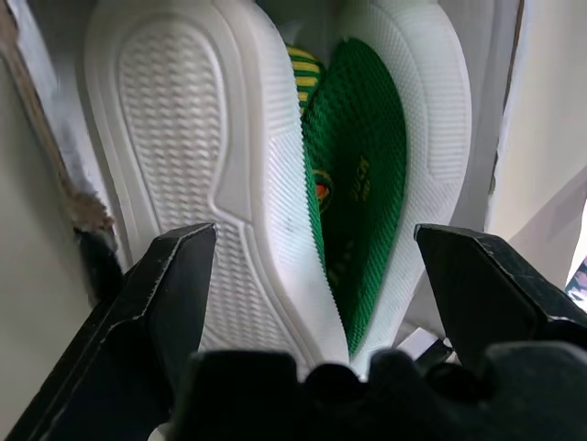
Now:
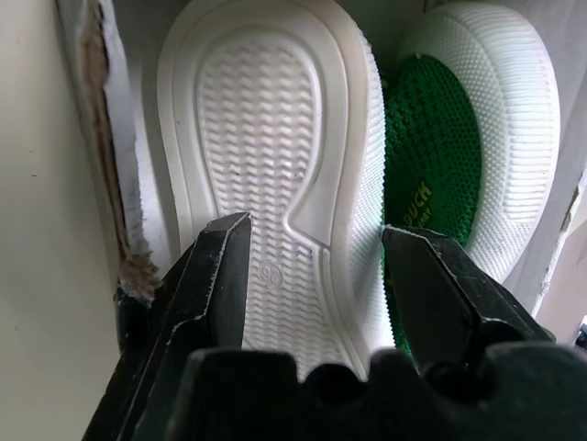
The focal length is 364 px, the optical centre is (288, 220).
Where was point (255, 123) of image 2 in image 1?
[170, 106]
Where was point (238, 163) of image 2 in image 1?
[161, 146]
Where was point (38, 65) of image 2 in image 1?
out of view
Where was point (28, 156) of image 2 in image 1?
out of view
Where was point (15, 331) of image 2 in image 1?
out of view
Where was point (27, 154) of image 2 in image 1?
out of view
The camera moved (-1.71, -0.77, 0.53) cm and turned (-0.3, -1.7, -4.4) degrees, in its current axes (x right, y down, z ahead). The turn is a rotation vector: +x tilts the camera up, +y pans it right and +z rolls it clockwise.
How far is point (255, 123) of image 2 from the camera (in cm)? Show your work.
Match in image 1: (170, 106)
Lens distortion: small
Without the rotation = (170, 106) rotated by (0.3, 1.7, 4.4) degrees = (191, 97)
Disparity in x = 191 − 255 = -64 px
Pixels from centre = 191 − 288 = -97 px
Depth = (focal length × move right − pixels from centre × move ahead) / disparity = (364 × (-1.71) − (-97) × 0.53) / (-64) = (-622.44 − (-51.41)) / (-64) = -571.03 / (-64) = 8.9 cm
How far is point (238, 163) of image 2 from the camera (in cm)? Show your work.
Match in image 1: (161, 146)
Lens distortion: small
Without the rotation = (161, 146) rotated by (0.3, 1.7, 4.4) degrees = (179, 136)
Disparity in x = 179 − 238 = -59 px
Pixels from centre = 179 − 288 = -109 px
Depth = (focal length × move right − pixels from centre × move ahead) / disparity = (364 × (-1.71) − (-109) × 0.53) / (-59) = (-622.44 − (-57.77)) / (-59) = -564.67 / (-59) = 9.6 cm
